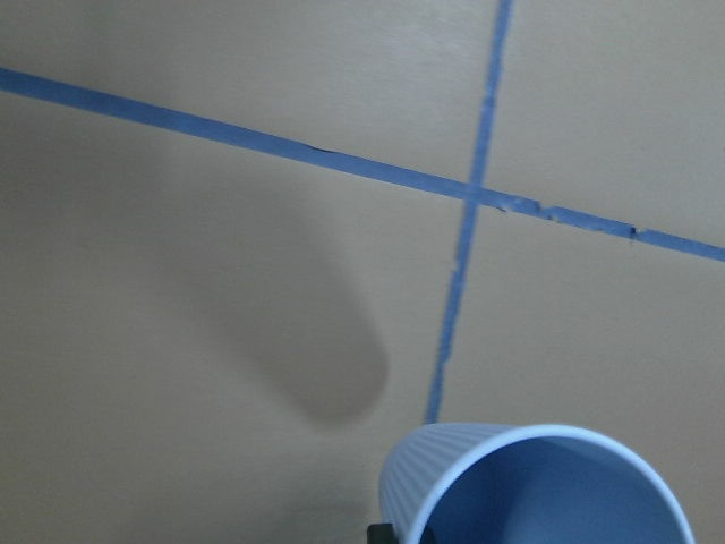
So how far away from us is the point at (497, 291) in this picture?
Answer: 323 millimetres.
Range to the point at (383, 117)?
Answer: 292 millimetres.
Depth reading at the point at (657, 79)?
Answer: 355 millimetres.
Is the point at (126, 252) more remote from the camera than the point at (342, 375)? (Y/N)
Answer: N.
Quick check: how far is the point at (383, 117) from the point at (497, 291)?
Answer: 125 millimetres.
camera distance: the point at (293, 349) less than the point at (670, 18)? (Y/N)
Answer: Y.
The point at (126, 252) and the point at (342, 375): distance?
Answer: 129 millimetres.
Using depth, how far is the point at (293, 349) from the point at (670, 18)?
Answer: 334 millimetres.
